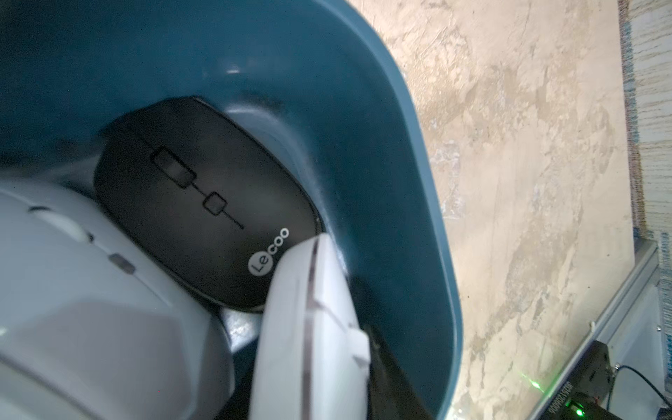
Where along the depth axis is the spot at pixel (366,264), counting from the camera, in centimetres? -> Close to 13.4 centimetres.
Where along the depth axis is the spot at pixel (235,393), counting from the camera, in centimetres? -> Close to 6.2 centimetres.
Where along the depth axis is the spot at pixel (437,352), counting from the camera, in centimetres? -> Close to 10.4 centimetres.
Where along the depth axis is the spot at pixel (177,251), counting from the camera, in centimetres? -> Close to 7.9 centimetres.
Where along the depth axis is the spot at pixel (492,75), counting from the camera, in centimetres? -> Close to 17.9 centimetres.
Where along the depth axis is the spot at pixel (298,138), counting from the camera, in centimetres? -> Close to 11.7 centimetres.
